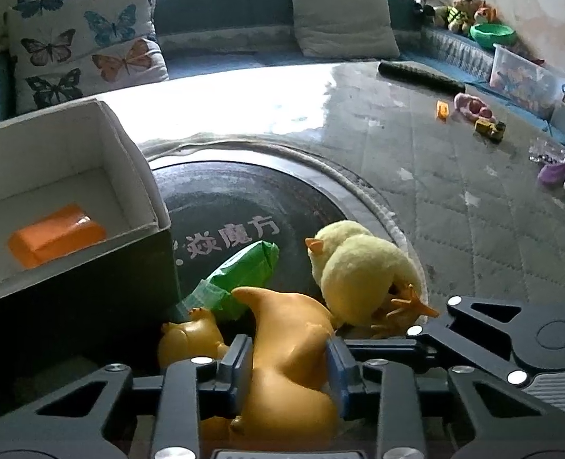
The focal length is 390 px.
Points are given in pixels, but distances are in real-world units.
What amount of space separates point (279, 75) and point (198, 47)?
1.370 meters

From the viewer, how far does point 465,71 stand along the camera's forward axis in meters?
1.980

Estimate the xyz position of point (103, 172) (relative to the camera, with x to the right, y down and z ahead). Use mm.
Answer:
(-165, -54, 335)

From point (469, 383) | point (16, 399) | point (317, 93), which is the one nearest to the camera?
point (469, 383)

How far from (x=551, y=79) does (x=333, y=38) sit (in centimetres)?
115.7

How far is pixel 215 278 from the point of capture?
0.696 feet

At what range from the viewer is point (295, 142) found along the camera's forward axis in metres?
0.420

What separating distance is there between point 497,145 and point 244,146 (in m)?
0.358

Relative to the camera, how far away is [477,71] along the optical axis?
1908 millimetres

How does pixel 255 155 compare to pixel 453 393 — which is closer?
pixel 453 393

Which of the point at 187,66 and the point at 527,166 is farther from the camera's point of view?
the point at 187,66

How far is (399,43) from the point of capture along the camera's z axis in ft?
7.038

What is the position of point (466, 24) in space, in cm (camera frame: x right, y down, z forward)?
(111.7, -128.0, 198.4)

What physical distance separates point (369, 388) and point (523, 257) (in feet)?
0.945

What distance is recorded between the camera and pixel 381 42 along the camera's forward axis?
197.0cm

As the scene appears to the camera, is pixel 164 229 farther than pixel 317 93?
No

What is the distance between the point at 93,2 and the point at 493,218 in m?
1.568

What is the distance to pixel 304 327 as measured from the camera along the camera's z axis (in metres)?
0.169

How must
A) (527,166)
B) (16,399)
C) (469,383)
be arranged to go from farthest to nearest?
1. (527,166)
2. (16,399)
3. (469,383)

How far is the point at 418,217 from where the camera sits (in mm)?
337

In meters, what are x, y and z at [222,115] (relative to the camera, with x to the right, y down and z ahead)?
(-0.073, -0.140, 0.460)

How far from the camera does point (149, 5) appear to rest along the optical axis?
1381mm

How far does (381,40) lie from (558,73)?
101.6cm
